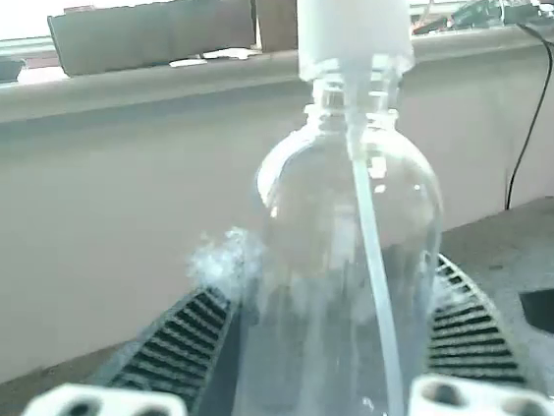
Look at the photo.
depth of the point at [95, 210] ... 43.8 centimeters.
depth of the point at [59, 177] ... 41.9 centimeters.
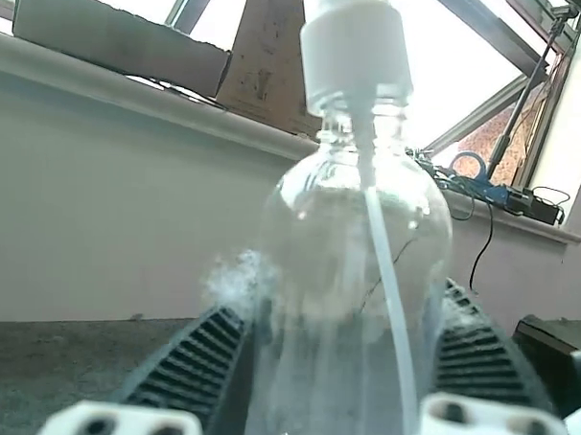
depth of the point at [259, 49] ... 52.8 centimeters.
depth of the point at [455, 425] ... 6.9 centimeters.
